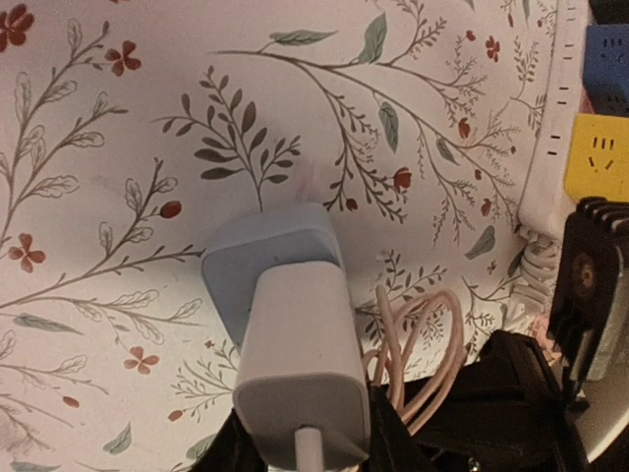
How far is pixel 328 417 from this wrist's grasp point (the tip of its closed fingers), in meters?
0.037

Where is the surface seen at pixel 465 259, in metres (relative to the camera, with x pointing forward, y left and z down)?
(0.195, -0.096, 0.017)

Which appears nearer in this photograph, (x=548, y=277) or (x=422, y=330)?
(x=422, y=330)

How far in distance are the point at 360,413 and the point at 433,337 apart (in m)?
0.162

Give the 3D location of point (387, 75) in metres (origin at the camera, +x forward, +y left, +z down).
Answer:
(0.136, -0.034, -0.070)

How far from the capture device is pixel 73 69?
8.2 cm

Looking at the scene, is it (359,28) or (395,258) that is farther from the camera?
(395,258)

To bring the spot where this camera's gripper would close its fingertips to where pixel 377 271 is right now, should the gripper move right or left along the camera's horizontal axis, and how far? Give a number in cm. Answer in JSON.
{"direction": "right", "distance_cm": 3.2}

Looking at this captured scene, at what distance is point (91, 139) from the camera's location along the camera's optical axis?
92mm

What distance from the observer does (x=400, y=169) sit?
152 mm

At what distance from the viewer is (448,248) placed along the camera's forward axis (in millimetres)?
184

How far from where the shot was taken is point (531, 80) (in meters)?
0.189

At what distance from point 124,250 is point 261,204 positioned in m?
0.054

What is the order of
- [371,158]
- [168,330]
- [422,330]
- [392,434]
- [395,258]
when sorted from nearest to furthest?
1. [392,434]
2. [168,330]
3. [371,158]
4. [395,258]
5. [422,330]

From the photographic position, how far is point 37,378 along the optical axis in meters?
0.098

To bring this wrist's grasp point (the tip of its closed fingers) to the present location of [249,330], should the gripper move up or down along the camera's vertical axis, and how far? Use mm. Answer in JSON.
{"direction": "up", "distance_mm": 30}

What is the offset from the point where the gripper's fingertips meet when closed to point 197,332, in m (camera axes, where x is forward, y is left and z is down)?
(0.034, 0.047, -0.010)

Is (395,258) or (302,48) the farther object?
(395,258)

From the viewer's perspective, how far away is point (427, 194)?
0.165m

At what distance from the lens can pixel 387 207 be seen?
0.508ft

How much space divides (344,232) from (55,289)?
121 mm

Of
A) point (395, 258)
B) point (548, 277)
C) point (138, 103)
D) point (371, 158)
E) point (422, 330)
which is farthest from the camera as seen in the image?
point (548, 277)

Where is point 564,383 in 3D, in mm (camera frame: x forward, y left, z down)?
(92, -95, 57)

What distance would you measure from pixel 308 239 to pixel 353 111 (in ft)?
0.222

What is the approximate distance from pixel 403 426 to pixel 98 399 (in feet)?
0.413

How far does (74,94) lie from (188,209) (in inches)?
2.29

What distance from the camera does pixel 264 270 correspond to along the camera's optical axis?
0.313 feet
